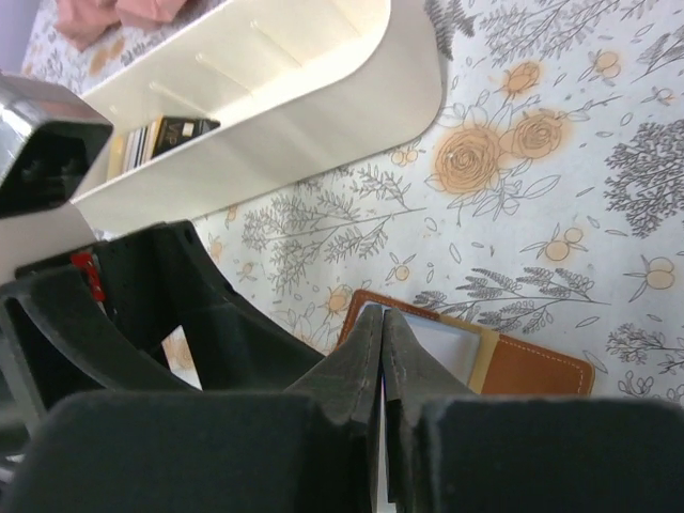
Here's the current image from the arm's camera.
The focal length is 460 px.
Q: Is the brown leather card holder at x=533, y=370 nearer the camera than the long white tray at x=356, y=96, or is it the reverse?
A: Should be the brown leather card holder.
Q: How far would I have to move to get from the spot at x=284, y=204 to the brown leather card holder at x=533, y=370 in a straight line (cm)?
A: 21.0 centimetres or so.
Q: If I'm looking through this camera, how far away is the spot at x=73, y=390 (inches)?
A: The camera is 5.8 inches from the spot at x=73, y=390.
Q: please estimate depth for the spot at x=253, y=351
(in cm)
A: Close to 22.3 centimetres.
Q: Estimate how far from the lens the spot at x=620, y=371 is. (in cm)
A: Maybe 19.6 centimetres.
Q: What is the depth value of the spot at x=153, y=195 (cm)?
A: The spot at x=153, y=195 sits about 35.5 centimetres away.
